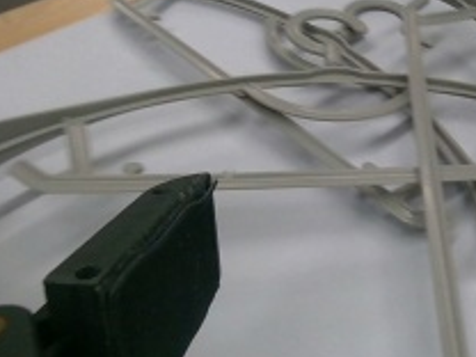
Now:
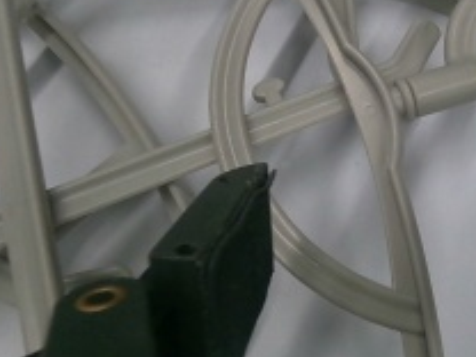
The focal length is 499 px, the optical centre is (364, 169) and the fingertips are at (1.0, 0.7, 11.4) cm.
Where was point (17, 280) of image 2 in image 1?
[425, 199]
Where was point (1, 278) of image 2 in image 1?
[387, 200]
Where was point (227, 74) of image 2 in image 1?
out of view
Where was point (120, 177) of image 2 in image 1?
[463, 170]
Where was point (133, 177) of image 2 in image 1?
[469, 172]
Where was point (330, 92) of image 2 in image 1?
out of view
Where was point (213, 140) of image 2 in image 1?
out of view
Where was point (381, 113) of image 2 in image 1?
out of view
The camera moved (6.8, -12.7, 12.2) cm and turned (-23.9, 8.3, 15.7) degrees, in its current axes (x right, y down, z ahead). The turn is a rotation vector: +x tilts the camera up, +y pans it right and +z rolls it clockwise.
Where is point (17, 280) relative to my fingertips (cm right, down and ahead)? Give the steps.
Match in image 1: (425, 199)
Lens distortion: small
Corrected for the turn = (425, 199) rotated by (23.9, -8.3, -15.7) degrees = (330, -23)
Parallax in x = 330 - 17 = 313 px
Pixels from centre = 330 - 364 = -34 px
Depth = (focal length · move right - pixels from centre · move ahead) / parallax = (499 · 6.8 - (-34) · 12.2) / 313 = (3393.2 - (-414.8)) / 313 = 3808 / 313 = 12.2 cm
Right of the camera = (x - centre x) · depth / focal length = (17 - 364) · 12.2 / 499 = -8.5 cm
Down from the camera = (y - centre y) · depth / focal length = (280 - 169) · 12.2 / 499 = 2.7 cm
From the fingertips = (right, down, depth) - fingertips = (-8.5, 2.7, 12.2) - (1.0, 0.7, 11.4) = (-9.5, 2.0, 0.8) cm
Would closing now pinch that exact spot? no
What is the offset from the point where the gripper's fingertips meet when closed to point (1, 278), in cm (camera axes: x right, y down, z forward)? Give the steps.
Match in image 1: (387, 200)
Lens distortion: small
Corrected for the turn = (387, 200) rotated by (23.9, -8.3, -15.7) degrees = (291, -12)
Parallax in x = 291 - 1 = 290 px
Pixels from centre = 291 - 364 = -73 px
Depth = (focal length · move right - pixels from centre · move ahead) / parallax = (499 · 6.8 - (-73) · 12.2) / 290 = (3393.2 - (-890.6)) / 290 = 4283.8 / 290 = 14.8 cm
Right of the camera = (x - centre x) · depth / focal length = (1 - 364) · 14.8 / 499 = -10.8 cm
Down from the camera = (y - centre y) · depth / focal length = (278 - 169) · 14.8 / 499 = 3.2 cm
From the fingertips = (right, down, depth) - fingertips = (-10.8, 3.2, 14.8) - (1.0, 0.7, 11.4) = (-11.8, 2.5, 3.4) cm
Would closing now pinch that exact spot? no
